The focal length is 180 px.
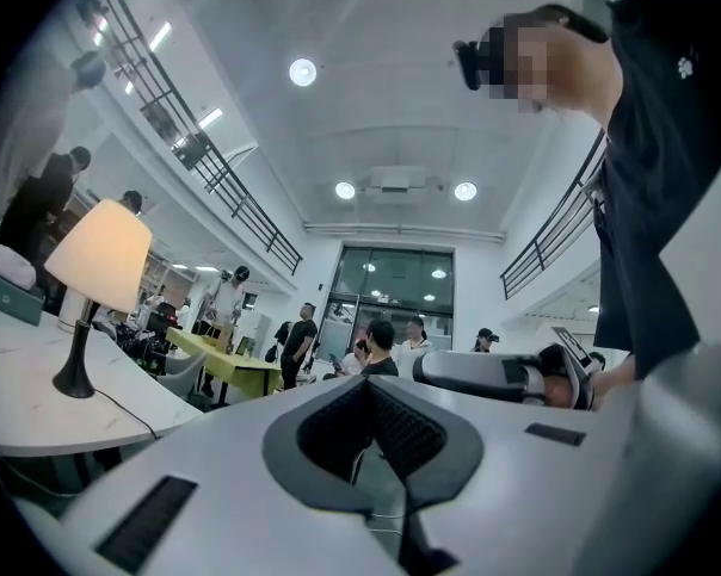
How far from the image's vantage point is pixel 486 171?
3.42 m

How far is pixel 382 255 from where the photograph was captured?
5503 mm

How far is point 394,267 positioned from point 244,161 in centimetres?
467.8

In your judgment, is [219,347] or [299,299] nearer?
[219,347]

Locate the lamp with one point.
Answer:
[97, 253]

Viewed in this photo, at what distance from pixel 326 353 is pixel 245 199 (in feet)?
13.50

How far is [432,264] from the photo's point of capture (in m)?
5.09

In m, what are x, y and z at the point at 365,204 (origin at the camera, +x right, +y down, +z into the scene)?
(0.150, -2.466, 5.060)

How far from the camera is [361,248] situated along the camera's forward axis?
18.824ft

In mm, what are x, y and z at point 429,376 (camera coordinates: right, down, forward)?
(45, 59, 109)

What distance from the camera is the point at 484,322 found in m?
3.88

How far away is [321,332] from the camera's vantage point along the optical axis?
187.32 inches

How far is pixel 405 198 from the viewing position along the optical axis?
4418 mm

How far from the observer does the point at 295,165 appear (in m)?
4.34

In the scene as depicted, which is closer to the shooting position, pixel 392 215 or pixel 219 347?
pixel 219 347

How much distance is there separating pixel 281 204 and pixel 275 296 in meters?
2.69

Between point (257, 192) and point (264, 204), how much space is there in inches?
13.58

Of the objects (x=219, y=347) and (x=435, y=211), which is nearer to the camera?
(x=219, y=347)
